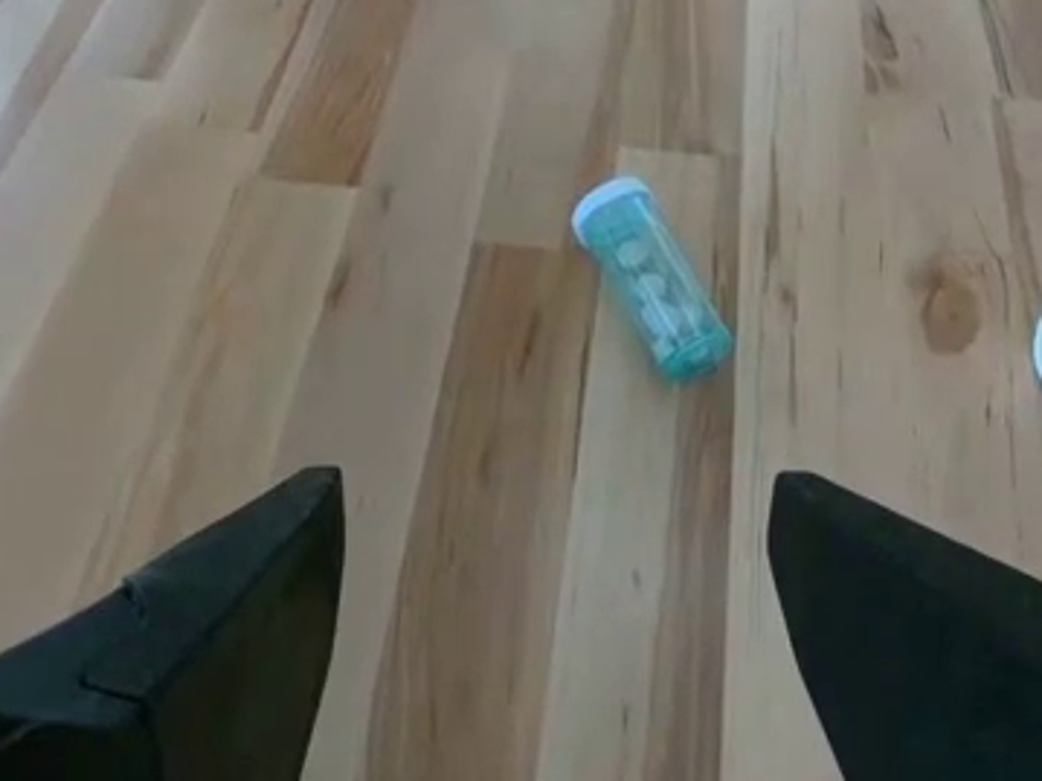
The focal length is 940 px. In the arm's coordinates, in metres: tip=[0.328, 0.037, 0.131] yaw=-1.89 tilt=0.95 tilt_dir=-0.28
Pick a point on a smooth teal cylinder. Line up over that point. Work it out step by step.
Smooth teal cylinder: at (622, 230)
Where the gripper would land: (567, 762)
Gap right in the image ≈ 0.024 m
Gap up in the image ≈ 0.152 m
Image right, in the arm's axes = (cos(yaw), sin(yaw)) = (cos(-1.89), sin(-1.89)) = (-0.314, -0.949)
Image up, in the arm's axes = (-sin(yaw), cos(yaw)) = (0.949, -0.314)
Move = gap right × image right + gap up × image up = 0.024 × (-0.314, -0.949) + 0.152 × (0.949, -0.314) = (0.137, -0.071) m
Target = tip + move = (0.328, 0.037) + (0.137, -0.071) = (0.465, -0.034) m
Length of the move = √(0.137² + (-0.071)²) = 0.154 m
Lined up already (within 0.02 m)? 0.154 ≥ 0.02, so no
